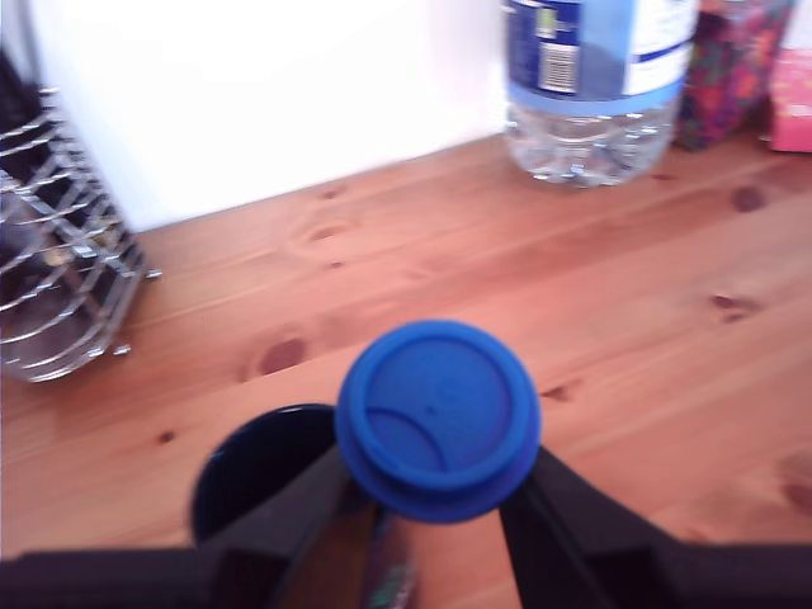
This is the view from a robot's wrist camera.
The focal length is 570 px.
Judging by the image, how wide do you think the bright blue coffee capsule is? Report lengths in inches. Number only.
1.4
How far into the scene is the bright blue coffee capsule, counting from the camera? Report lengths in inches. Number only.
3.8
